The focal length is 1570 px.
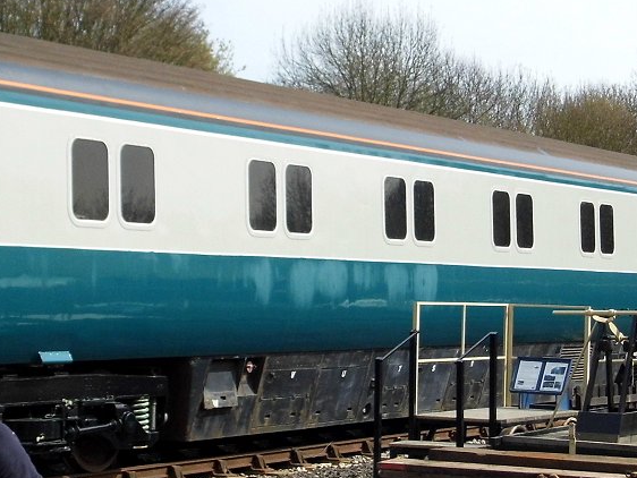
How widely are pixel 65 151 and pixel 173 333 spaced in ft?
6.69

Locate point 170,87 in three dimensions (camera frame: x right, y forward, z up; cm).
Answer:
(-127, 1348, 130)

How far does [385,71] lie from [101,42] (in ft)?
42.1

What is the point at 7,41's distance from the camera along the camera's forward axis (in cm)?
1272

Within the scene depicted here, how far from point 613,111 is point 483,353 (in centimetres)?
3691

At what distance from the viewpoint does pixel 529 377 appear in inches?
539

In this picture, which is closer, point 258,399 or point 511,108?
point 258,399

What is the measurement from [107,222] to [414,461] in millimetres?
5273

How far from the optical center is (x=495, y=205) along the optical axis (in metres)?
17.7

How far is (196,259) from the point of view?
13514mm

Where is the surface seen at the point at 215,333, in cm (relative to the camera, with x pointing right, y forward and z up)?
(-91, 1390, -84)

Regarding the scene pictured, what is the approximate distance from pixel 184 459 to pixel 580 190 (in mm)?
6572

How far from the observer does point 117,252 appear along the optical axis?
12.7 metres

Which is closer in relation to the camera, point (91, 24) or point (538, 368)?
point (538, 368)

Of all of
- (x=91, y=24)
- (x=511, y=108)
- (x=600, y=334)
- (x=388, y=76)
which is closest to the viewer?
(x=600, y=334)

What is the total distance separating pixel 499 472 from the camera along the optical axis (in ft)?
24.7

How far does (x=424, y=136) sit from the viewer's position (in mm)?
16704

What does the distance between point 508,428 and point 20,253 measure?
4.54 m

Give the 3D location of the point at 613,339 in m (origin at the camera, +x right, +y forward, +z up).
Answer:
(2.47, 13.30, -0.84)

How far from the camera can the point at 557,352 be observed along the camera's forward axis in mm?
19321

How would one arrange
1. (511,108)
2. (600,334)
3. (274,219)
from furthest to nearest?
(511,108) > (600,334) > (274,219)

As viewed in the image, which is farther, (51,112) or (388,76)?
(388,76)

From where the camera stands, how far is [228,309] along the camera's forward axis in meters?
13.9
